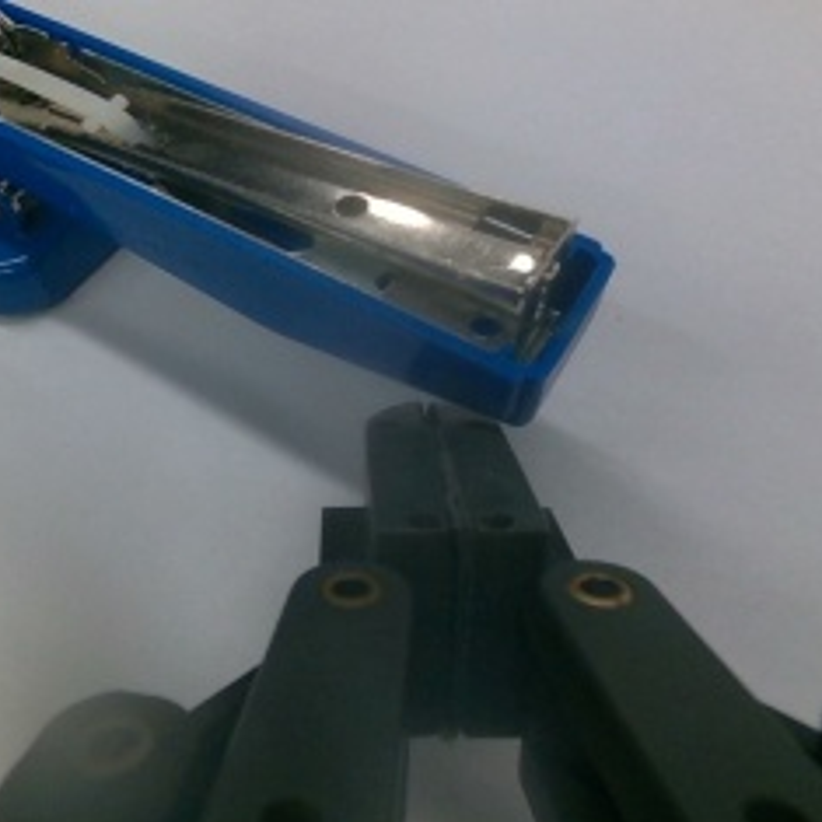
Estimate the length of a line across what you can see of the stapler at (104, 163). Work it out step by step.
Actual size ≈ 4.4 cm
Opposite edges: (48, 309), (146, 58)
Size in pixels = √((146 − 48)² + (309 − 58)²) = 269 px
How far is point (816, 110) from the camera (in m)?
0.164
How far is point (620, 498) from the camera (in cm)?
11.5
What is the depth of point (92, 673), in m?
0.101
